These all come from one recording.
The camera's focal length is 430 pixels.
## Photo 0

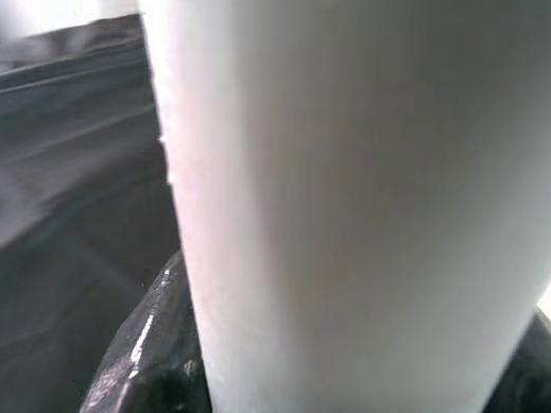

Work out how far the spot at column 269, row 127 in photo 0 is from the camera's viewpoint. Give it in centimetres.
~4.3cm

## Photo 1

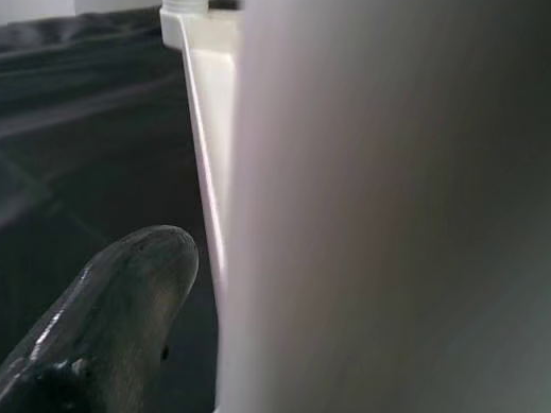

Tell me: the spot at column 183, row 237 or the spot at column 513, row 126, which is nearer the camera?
the spot at column 513, row 126

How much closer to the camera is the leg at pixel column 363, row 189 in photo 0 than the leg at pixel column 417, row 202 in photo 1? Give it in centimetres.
3.3cm

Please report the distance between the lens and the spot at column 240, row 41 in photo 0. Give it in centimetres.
~4.0cm

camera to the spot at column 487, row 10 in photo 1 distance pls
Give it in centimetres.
~7.0cm

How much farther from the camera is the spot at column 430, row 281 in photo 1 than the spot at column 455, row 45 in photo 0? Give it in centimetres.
3.6cm

